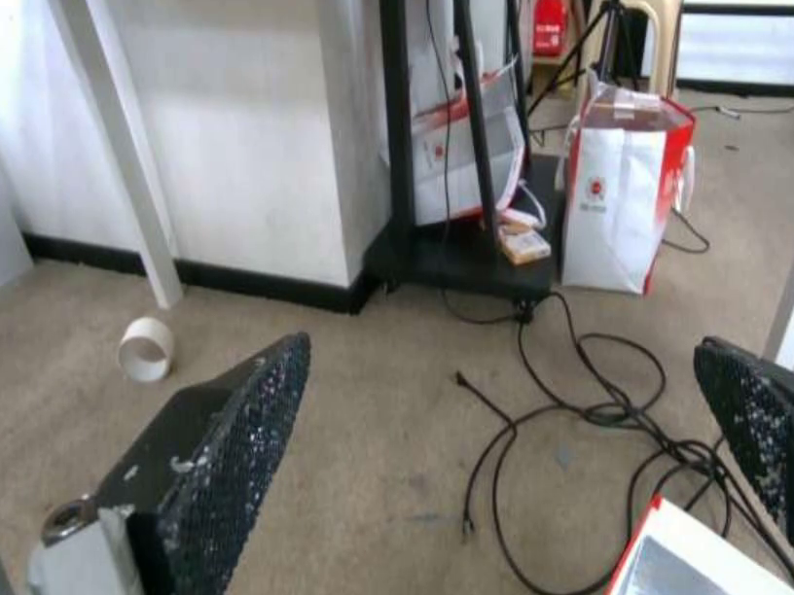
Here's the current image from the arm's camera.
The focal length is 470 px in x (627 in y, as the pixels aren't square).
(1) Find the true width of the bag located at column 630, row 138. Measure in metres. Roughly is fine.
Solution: 0.25 m.
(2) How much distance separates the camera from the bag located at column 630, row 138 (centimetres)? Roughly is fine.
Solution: 96 cm.
